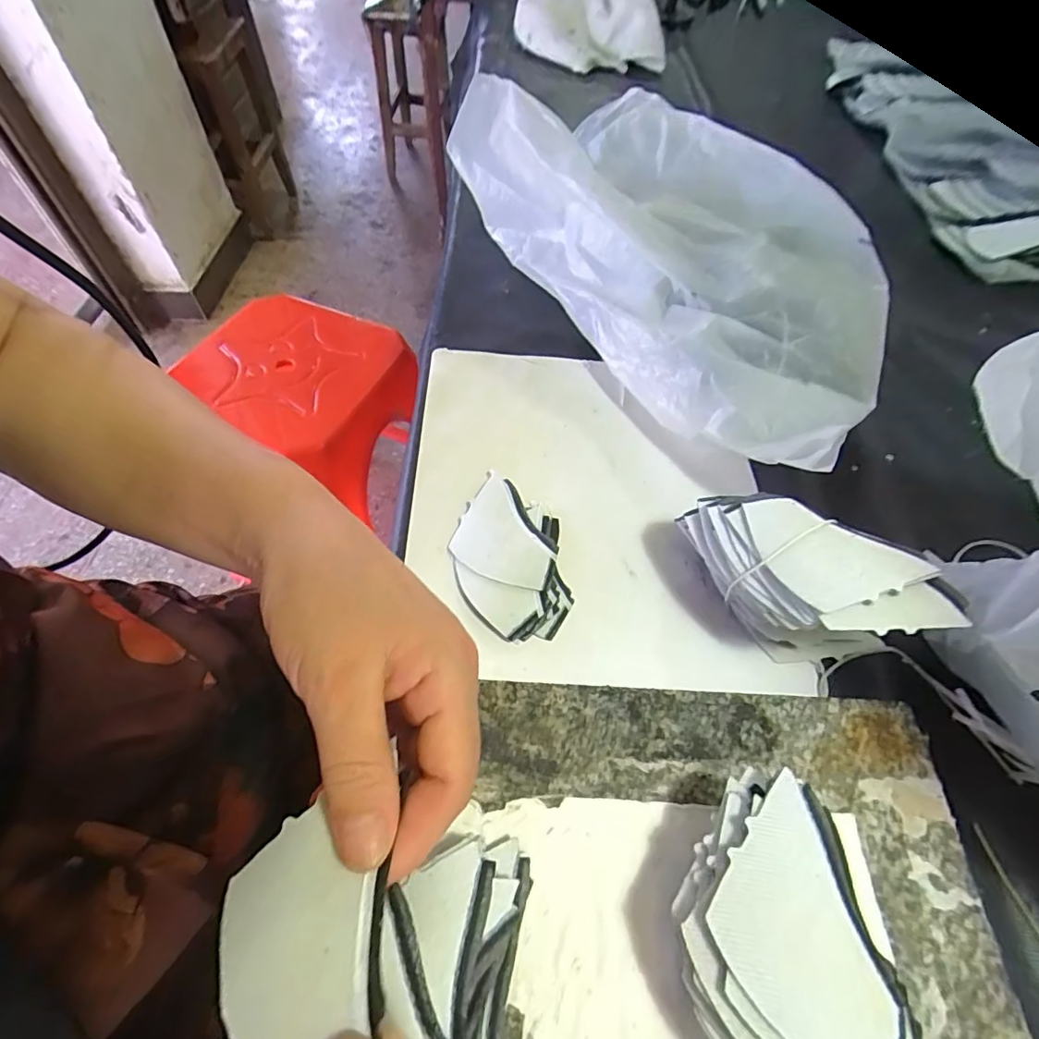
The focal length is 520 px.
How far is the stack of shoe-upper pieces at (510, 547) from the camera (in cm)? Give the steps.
Edges: (508, 479), (508, 642)
True span ≈ 10.9 cm
Apparent span = 642 − 479 = 163 px
Distance = focal length × true span / apparent span = 520 × 10.9 / 163 = 34.8 cm
